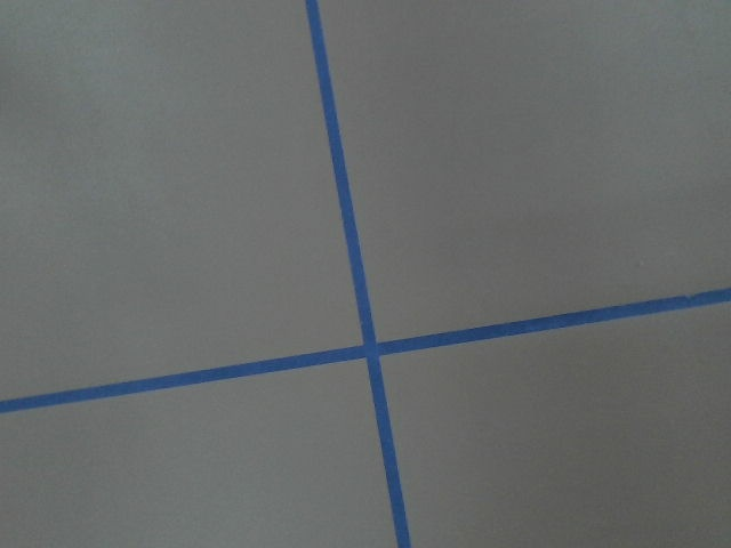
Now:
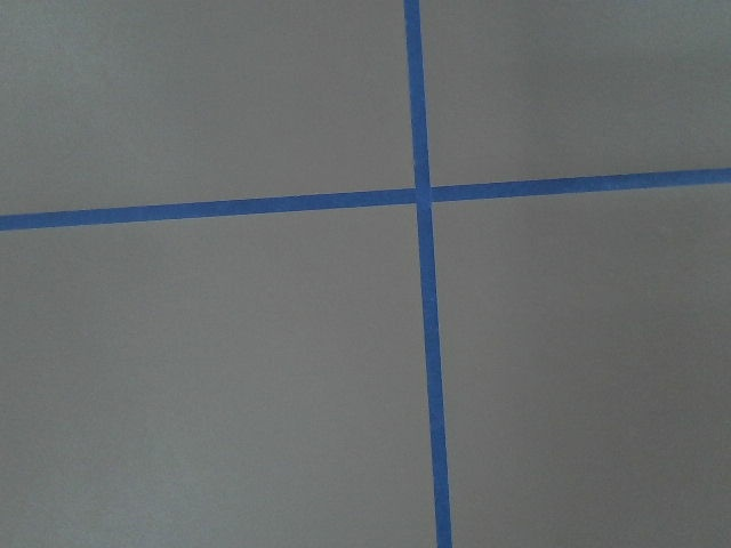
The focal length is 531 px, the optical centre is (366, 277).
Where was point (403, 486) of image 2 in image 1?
out of view
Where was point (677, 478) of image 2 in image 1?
out of view
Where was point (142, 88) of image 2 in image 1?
[152, 245]
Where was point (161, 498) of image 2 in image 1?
out of view
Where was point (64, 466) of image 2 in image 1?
out of view
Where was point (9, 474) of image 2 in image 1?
out of view
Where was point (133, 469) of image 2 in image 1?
out of view
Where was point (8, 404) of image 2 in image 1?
[52, 527]
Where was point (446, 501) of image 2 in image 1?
out of view
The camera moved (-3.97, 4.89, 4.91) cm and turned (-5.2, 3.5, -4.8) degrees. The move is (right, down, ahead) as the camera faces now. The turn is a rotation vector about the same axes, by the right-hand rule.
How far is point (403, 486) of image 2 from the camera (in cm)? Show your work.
Match in image 1: out of view, so can't triangulate
Depth ~ 35.5 cm
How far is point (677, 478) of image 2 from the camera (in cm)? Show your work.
Match in image 1: out of view, so can't triangulate
Depth ~ 35.1 cm
